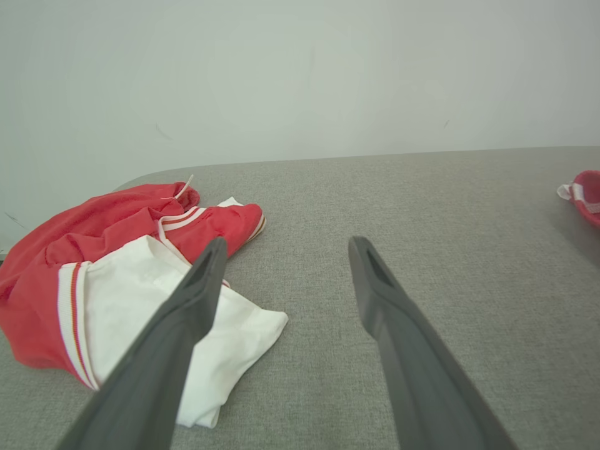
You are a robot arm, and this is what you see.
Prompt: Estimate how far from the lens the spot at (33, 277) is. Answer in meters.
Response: 0.184 meters

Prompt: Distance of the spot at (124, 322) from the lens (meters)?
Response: 0.180 meters

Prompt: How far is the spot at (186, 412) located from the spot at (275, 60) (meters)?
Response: 0.585 meters

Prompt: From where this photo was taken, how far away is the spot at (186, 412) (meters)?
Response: 0.159 meters

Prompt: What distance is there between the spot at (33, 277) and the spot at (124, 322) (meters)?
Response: 0.071 meters

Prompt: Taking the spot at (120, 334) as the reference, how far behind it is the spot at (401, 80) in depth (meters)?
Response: 0.415 meters

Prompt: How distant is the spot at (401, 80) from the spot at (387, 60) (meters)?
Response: 0.046 meters

